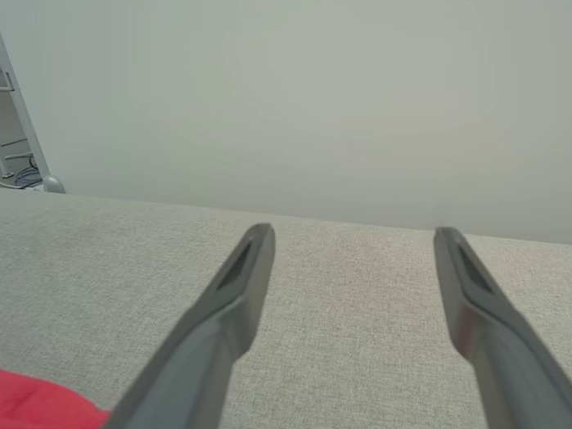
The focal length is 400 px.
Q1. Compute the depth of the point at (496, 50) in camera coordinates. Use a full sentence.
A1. The depth of the point at (496, 50) is 49.9 cm.

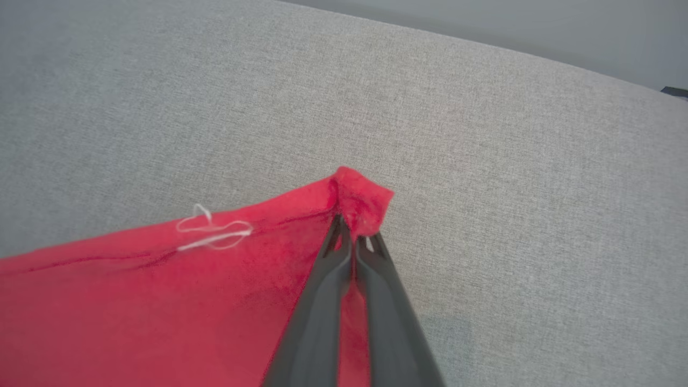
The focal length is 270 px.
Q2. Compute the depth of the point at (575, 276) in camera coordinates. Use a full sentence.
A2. The depth of the point at (575, 276) is 17.8 cm.

